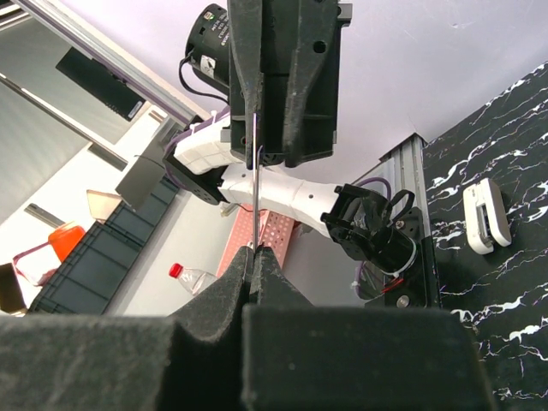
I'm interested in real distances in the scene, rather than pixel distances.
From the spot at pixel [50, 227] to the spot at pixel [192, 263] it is 1.0m.
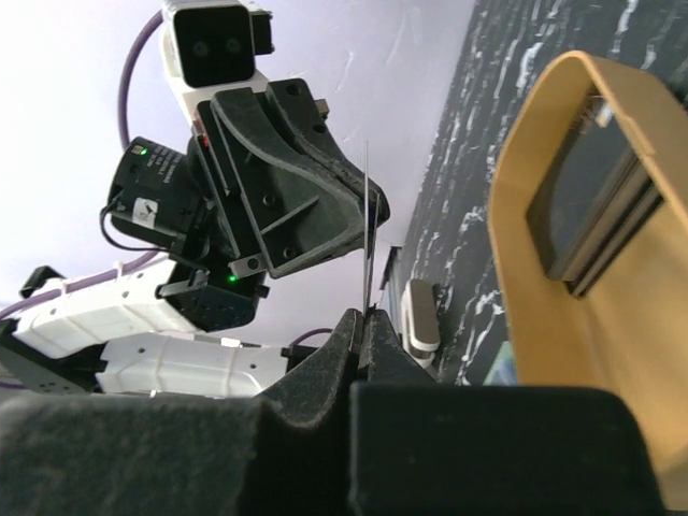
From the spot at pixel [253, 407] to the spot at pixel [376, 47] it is 0.7m.
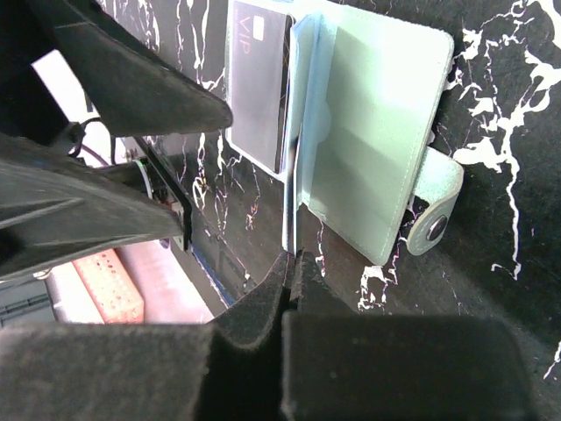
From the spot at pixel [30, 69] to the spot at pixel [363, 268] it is 0.2m.
